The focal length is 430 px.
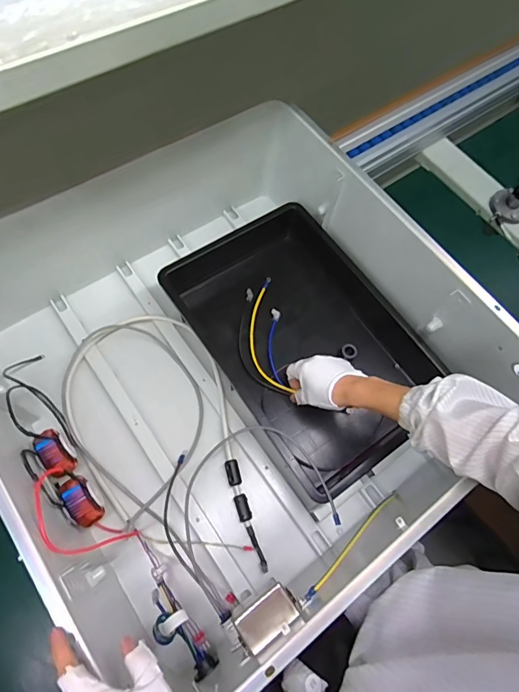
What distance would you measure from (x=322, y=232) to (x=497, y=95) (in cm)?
159.5

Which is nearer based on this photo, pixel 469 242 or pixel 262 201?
pixel 262 201

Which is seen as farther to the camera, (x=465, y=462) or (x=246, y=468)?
(x=246, y=468)

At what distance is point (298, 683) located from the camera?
0.461 meters

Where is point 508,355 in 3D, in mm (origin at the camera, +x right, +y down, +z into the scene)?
(339, 13, 580)

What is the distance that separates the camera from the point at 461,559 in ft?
3.793

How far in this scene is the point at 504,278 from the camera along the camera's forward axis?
3.903 ft

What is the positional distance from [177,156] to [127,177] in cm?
9.7

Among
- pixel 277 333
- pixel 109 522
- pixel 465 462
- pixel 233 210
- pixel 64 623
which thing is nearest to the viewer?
pixel 64 623

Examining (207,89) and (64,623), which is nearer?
(64,623)

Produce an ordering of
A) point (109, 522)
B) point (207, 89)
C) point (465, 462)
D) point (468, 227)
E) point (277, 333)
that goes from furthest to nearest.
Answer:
point (207, 89)
point (468, 227)
point (277, 333)
point (109, 522)
point (465, 462)

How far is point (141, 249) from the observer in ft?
2.609

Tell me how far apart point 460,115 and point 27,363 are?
1854 mm

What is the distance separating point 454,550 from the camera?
1173 mm

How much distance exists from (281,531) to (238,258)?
0.466 metres

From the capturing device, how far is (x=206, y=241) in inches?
32.54

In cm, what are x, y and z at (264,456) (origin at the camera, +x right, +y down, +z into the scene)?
(0.8, 17.3, 66.9)

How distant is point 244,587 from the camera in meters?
0.594

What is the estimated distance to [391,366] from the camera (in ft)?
2.415

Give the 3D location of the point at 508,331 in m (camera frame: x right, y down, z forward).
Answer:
(0.327, -0.018, 0.560)

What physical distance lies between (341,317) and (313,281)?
0.084 metres

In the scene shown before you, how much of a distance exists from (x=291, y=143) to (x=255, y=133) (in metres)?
0.070

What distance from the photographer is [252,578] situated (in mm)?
601
